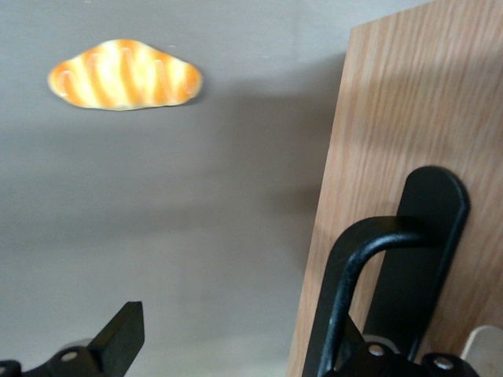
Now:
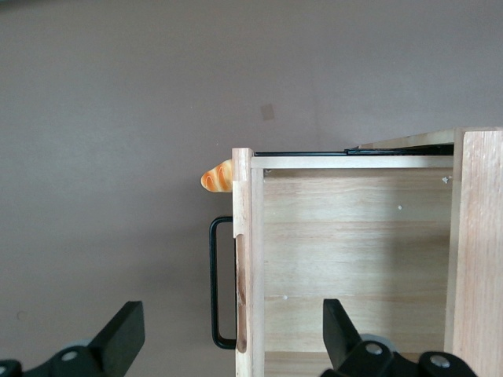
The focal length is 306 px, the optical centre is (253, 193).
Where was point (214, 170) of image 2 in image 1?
[80, 61]
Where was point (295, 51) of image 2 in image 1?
out of view
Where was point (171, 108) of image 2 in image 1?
out of view
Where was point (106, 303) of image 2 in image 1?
out of view
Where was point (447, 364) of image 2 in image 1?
on the gripper
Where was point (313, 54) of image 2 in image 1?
out of view
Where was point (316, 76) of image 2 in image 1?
out of view
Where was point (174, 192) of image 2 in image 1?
out of view
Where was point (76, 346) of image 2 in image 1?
on the gripper
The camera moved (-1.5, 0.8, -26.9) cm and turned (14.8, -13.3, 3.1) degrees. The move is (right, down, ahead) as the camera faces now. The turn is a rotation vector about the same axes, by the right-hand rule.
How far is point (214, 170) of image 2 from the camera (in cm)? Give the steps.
Same point in image 1: (80, 61)
Lens distortion: small
With the camera's turn undone = (80, 61) rotated by (-14.8, 13.3, -3.1) degrees = (168, 161)
Disparity in x = 168 - 214 = -46 px
Pixels from centre = 168 - 253 = -85 px
Depth = (focal length * move right - pixels from centre * move ahead) / disparity = (306 * (-1.5) - (-85) * (-26.9)) / (-46) = (-459 - 2286.5) / (-46) = -2745.5 / (-46) = 59.7 cm
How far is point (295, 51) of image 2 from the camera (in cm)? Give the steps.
Same point in image 1: out of view, so can't triangulate
Estimated depth ~ 59.4 cm
